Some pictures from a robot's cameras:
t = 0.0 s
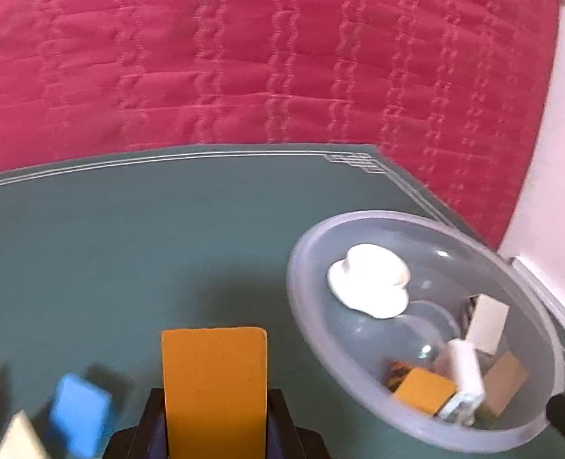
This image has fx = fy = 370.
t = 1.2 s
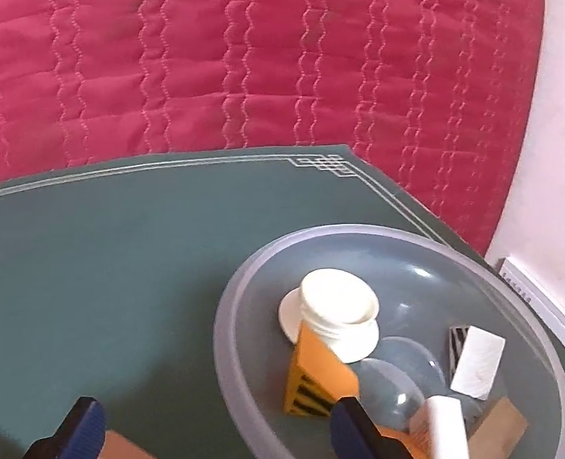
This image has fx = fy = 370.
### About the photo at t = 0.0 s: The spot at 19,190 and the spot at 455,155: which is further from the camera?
spot at 455,155

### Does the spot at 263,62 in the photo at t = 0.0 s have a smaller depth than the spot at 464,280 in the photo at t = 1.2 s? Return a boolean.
False

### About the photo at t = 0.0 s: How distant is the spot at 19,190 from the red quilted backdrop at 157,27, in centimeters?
26.0

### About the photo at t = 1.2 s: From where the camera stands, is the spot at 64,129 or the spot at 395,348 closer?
spot at 395,348

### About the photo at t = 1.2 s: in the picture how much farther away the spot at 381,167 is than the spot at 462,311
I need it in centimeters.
33.4

